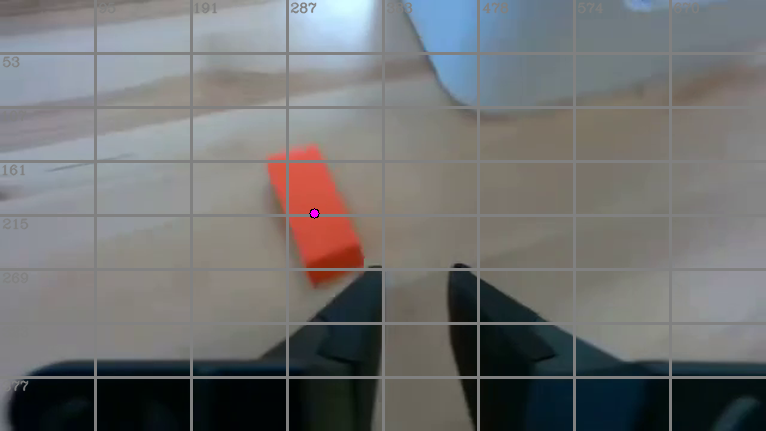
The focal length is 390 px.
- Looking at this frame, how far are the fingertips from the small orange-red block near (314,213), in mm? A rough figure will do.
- About 48 millimeters
